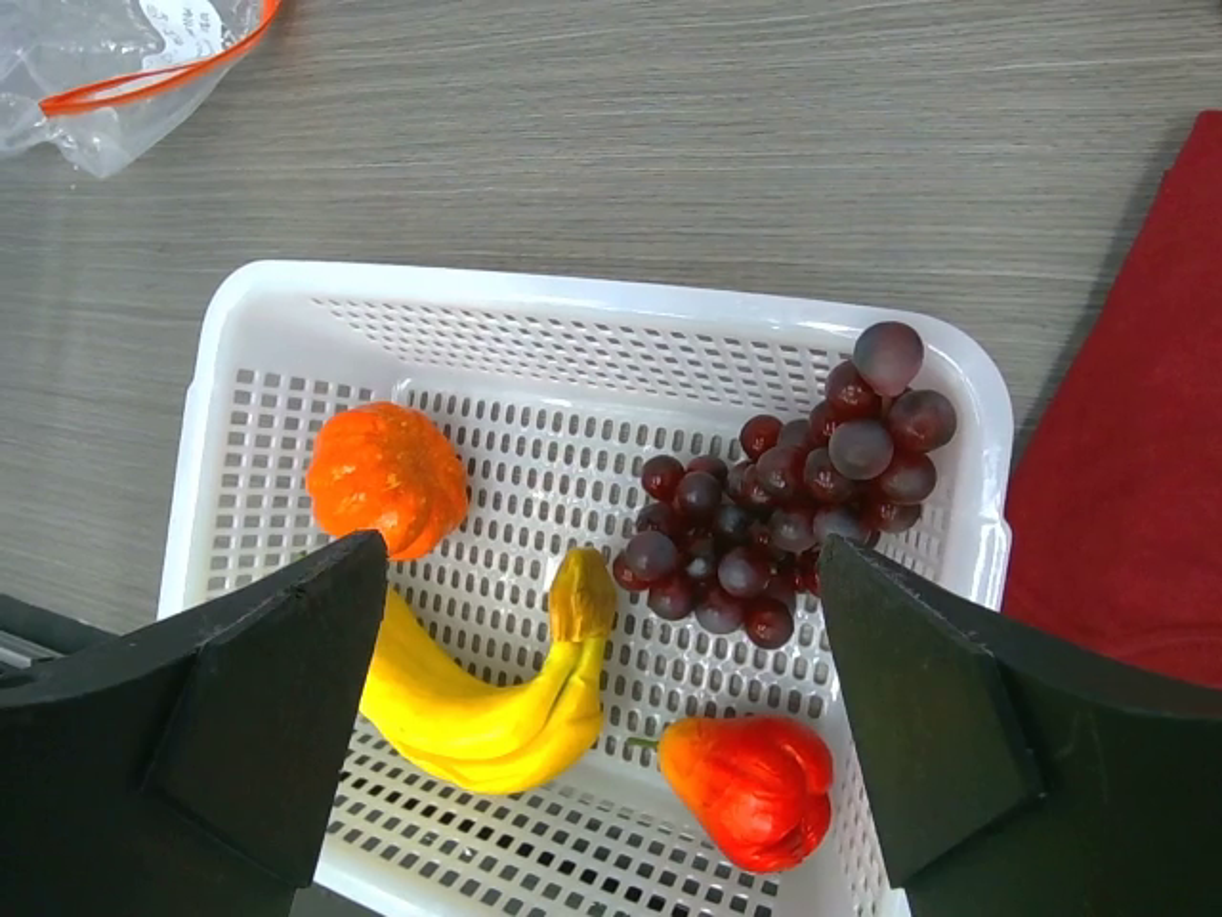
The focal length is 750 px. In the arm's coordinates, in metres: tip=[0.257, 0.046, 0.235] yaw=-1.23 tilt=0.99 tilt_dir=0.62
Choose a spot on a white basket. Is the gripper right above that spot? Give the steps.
White basket: pixel (573, 306)
Going straight down, the gripper lands at: (761, 527)
Gap right in the picture: about -0.061 m
Gap up in the picture: about 0.082 m
Picture right, in the arm's axes = (cos(yaw), sin(yaw)) = (cos(-1.23), sin(-1.23)) = (0.334, -0.942)
Picture up, in the arm's axes = (-sin(yaw), cos(yaw)) = (0.942, 0.334)
Move = gap right * picture right + gap up * picture up = -0.061 * (0.334, -0.942) + 0.082 * (0.942, 0.334) = (0.057, 0.085) m
New position = tip + move = (0.257, 0.046) + (0.057, 0.085) = (0.314, 0.131) m
Distance to move = sqrt(0.057^2 + 0.085^2) = 0.102 m
Lined up (within 0.02 m)? 0.102 >= 0.02, so no
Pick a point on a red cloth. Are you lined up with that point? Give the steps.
Red cloth: pixel (1127, 440)
Going straight down, the gripper lands at: (761, 527)
Gap right in the picture: about 0.137 m
Gap up in the picture: about 0.035 m
Picture right, in the arm's axes = (cos(yaw), sin(yaw)) = (cos(-1.23), sin(-1.23)) = (0.334, -0.942)
Picture up, in the arm's axes = (-sin(yaw), cos(yaw)) = (0.942, 0.334)
Move = gap right * picture right + gap up * picture up = 0.137 * (0.334, -0.942) + 0.035 * (0.942, 0.334) = (0.079, -0.117) m
New position = tip + move = (0.257, 0.046) + (0.079, -0.117) = (0.336, -0.071) m
Distance to move = sqrt(0.079^2 + (-0.117)^2) = 0.141 m
Lined up (within 0.02 m)? 0.141 >= 0.02, so no
